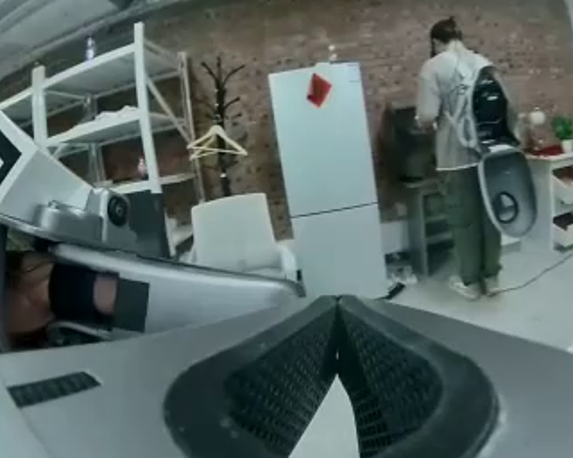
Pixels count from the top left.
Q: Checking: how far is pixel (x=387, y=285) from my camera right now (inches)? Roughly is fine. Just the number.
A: 70
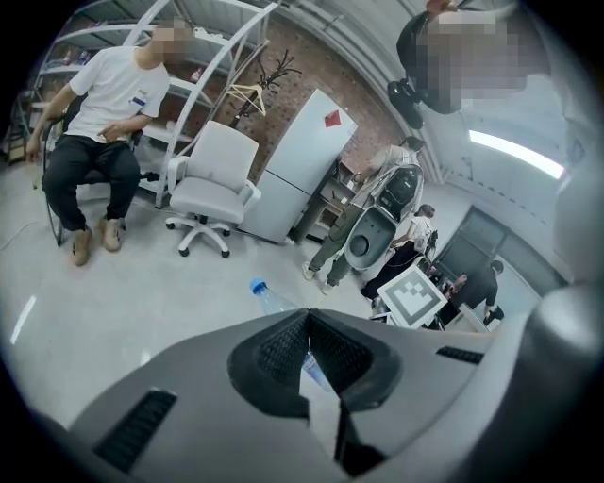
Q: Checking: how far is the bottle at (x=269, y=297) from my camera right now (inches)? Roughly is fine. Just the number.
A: 10
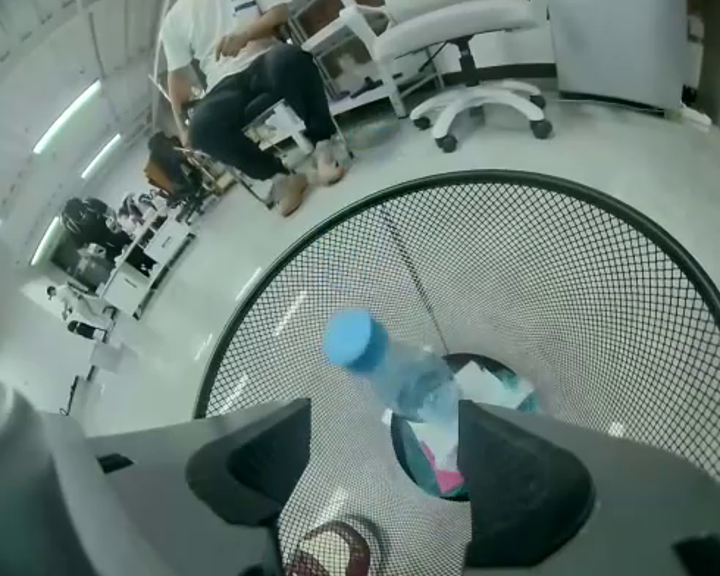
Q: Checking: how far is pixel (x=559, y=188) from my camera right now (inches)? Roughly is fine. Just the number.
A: 3
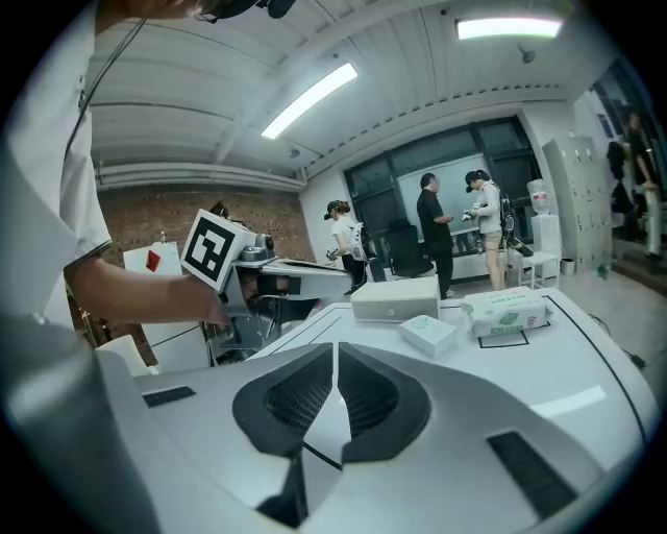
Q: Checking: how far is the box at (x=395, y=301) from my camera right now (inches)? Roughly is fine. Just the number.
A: 15
